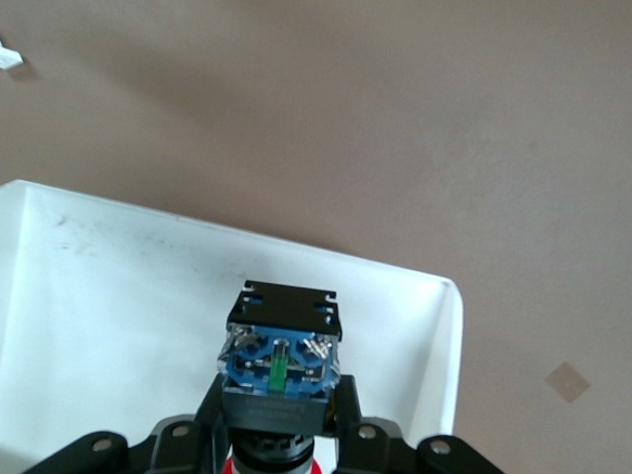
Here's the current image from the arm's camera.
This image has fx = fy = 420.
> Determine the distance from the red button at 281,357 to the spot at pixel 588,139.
As the crow flies, the red button at 281,357 to the spot at pixel 588,139 is 32.5 centimeters.
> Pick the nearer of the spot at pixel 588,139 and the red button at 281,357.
Out of the spot at pixel 588,139 and the red button at 281,357, closest to the camera is the red button at 281,357.
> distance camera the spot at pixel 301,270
The image puts the spot at pixel 301,270 at a depth of 23.1 centimeters.
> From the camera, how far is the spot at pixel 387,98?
The distance between the lens and the spot at pixel 387,98 is 35.1 centimeters.
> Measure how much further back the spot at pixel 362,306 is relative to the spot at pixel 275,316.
The depth offset of the spot at pixel 362,306 relative to the spot at pixel 275,316 is 8.7 centimeters.
